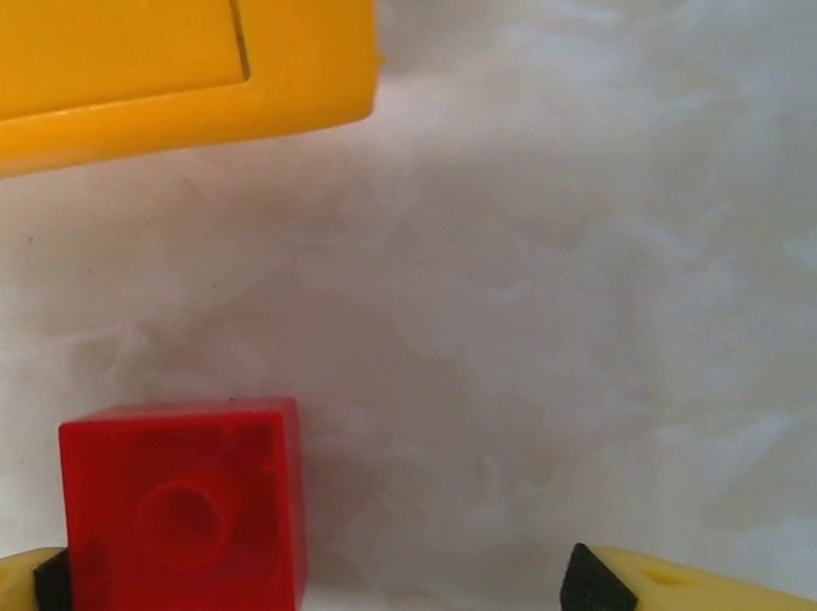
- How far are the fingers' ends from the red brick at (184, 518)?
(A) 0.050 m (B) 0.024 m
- (B)
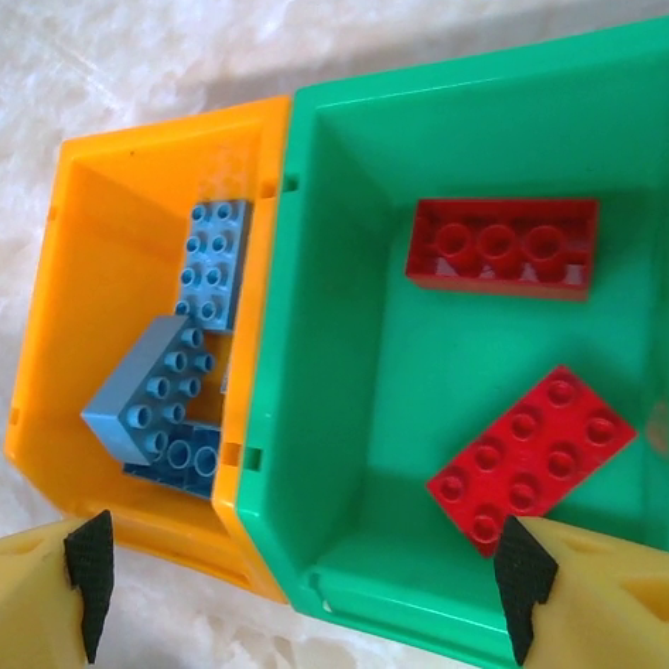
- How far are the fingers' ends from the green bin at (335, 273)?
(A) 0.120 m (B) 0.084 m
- (A)
